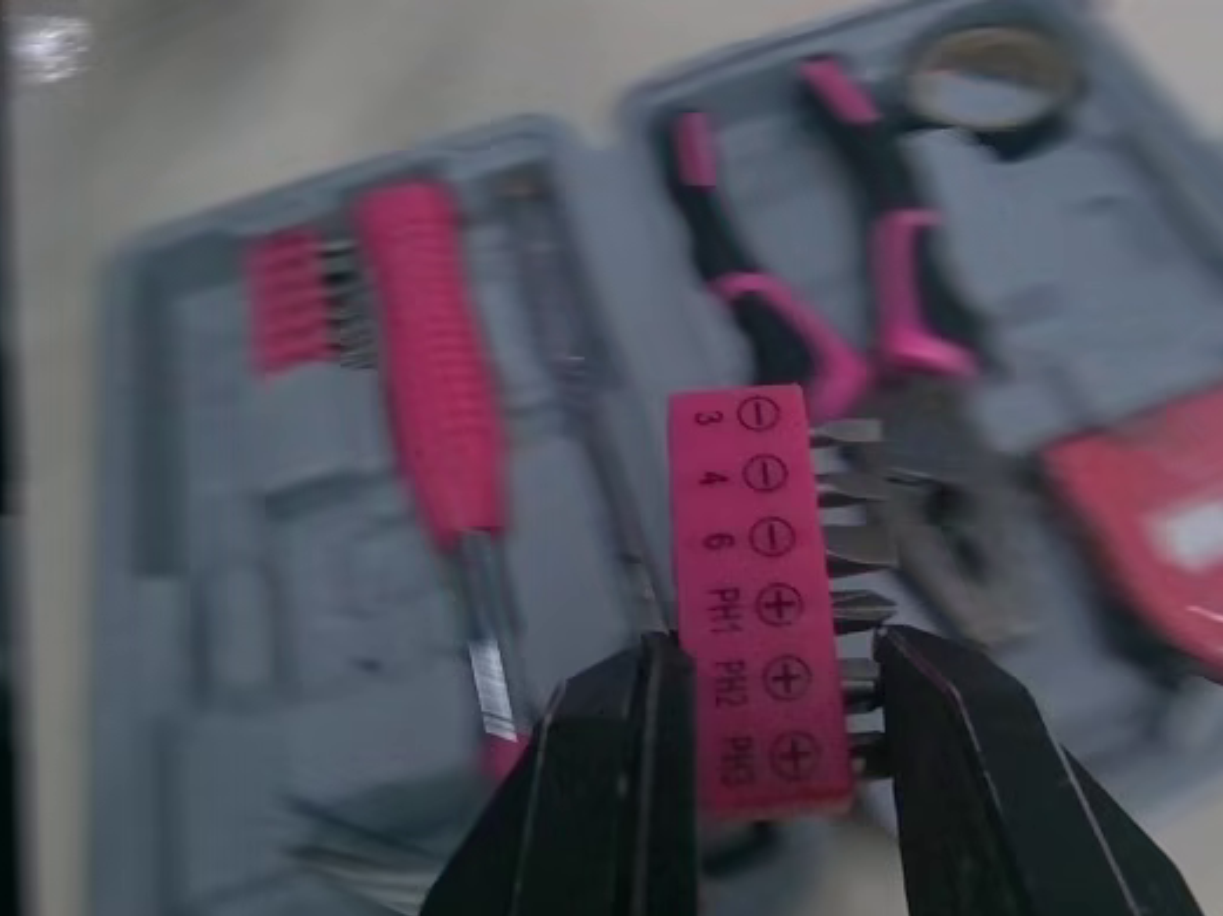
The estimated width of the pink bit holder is 0.6 inches.
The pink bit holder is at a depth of 3.9 inches.
